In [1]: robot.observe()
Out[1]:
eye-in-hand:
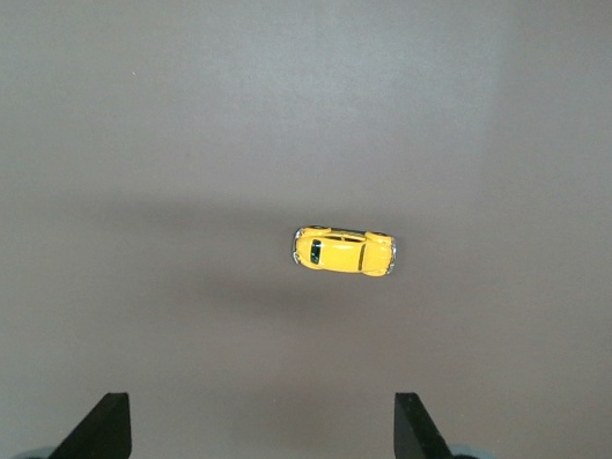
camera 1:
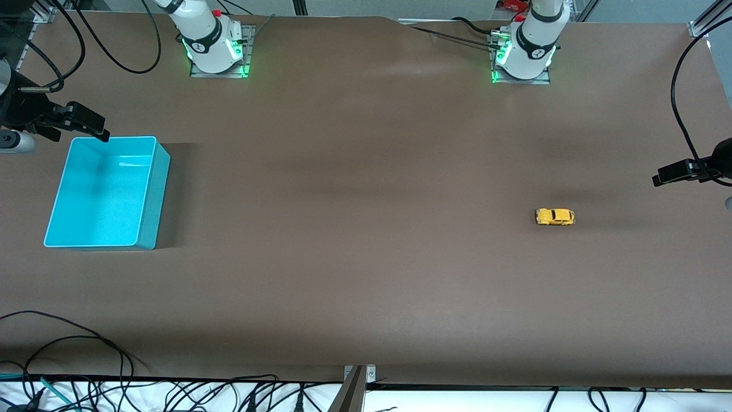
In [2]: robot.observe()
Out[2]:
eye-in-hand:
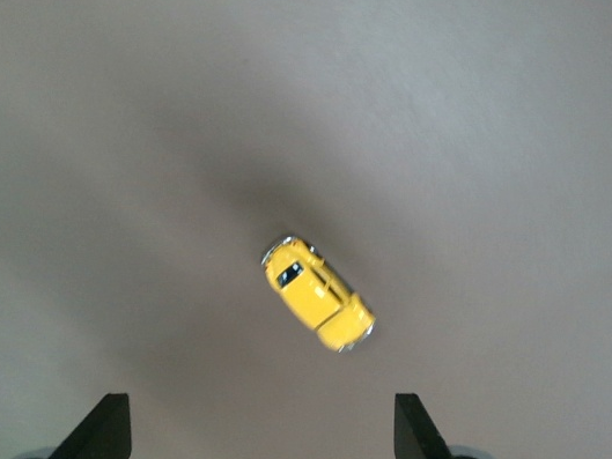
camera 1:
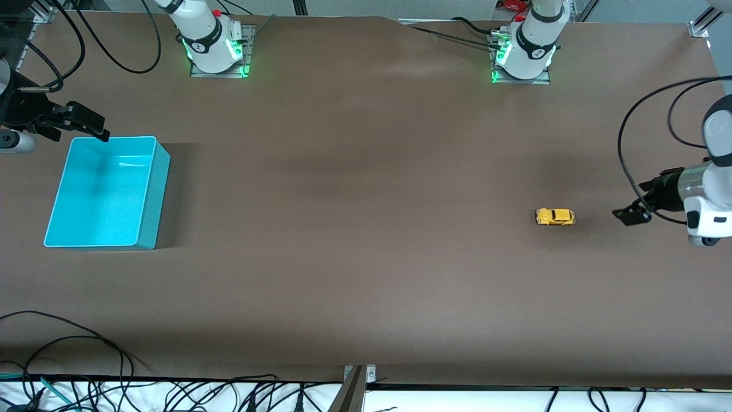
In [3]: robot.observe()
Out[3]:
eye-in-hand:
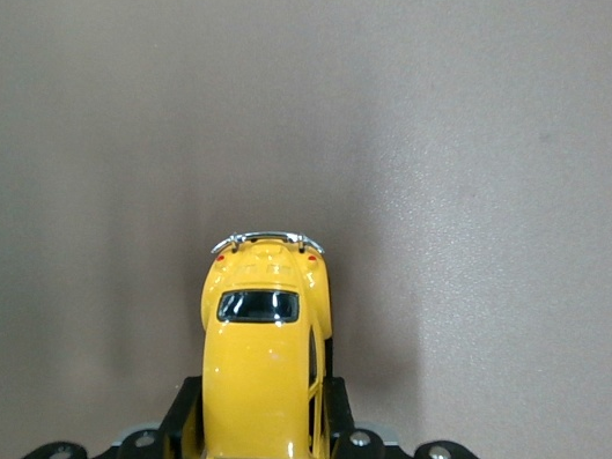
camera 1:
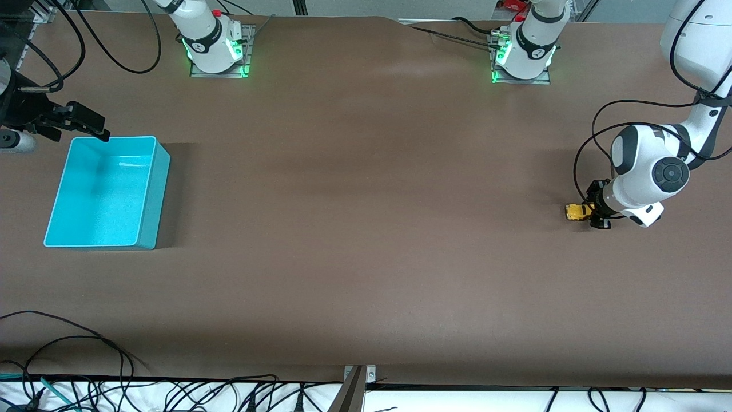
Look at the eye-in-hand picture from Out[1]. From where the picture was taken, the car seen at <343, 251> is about 47.8 cm away.
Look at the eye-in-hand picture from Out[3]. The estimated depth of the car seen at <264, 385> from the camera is 13.1 cm.
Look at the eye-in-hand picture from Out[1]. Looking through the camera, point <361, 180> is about 49.8 cm away.
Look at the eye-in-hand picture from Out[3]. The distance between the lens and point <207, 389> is 13.4 cm.
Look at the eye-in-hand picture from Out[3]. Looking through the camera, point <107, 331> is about 17.5 cm away.
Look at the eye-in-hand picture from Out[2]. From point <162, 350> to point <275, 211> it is 18.2 cm.
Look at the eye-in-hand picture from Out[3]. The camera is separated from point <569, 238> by 16.3 cm.
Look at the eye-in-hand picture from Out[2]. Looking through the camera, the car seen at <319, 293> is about 36.6 cm away.
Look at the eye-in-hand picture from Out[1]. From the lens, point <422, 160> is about 49.5 cm away.
